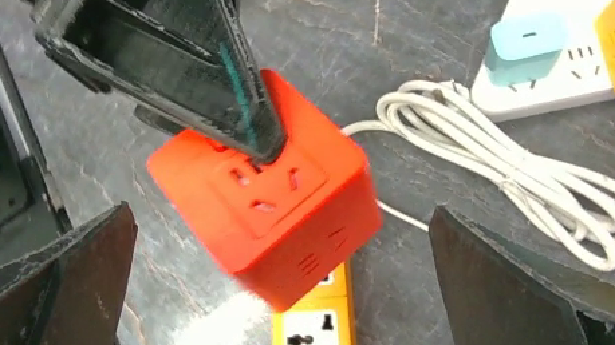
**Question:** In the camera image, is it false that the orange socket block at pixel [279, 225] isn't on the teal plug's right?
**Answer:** No

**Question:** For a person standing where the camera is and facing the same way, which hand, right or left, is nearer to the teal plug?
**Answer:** Right

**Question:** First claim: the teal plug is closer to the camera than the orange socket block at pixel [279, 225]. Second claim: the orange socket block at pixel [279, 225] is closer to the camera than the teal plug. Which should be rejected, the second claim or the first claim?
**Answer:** The first claim

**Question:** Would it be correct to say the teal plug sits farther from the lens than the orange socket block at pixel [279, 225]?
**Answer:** Yes

